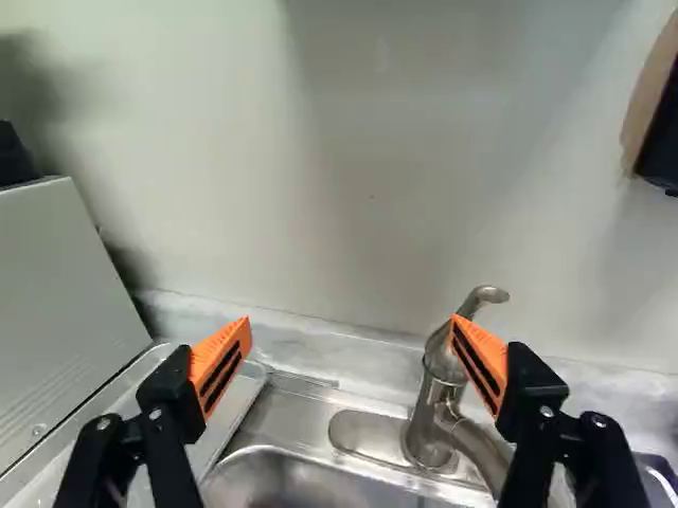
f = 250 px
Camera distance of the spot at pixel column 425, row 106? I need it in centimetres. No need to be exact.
25 cm.
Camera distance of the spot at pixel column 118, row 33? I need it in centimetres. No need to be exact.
28 cm.
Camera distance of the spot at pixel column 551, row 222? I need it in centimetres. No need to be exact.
27 cm.
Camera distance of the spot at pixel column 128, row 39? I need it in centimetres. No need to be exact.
28 cm.
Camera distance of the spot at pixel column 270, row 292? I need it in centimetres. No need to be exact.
41 cm.
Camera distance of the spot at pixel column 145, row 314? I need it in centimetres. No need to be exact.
48 cm.
